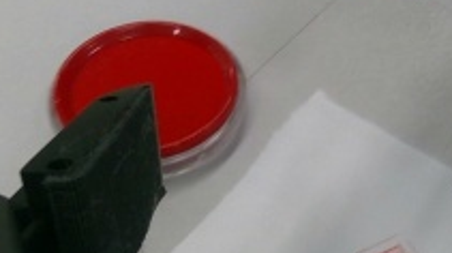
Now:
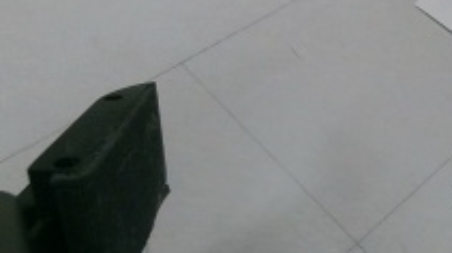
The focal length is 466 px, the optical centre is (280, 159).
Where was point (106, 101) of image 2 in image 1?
on the gripper
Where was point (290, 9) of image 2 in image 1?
out of view
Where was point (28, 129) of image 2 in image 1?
out of view
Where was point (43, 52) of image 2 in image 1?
out of view
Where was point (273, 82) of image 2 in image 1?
out of view
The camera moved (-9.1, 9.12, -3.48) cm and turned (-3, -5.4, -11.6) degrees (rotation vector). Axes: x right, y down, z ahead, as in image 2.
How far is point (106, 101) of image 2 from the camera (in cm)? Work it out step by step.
In image 1: it moves with the camera, so can't triangulate
Depth ≈ 9.8 cm
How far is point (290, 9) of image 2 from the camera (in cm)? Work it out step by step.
In image 1: out of view, so can't triangulate
Depth ≈ 19.1 cm
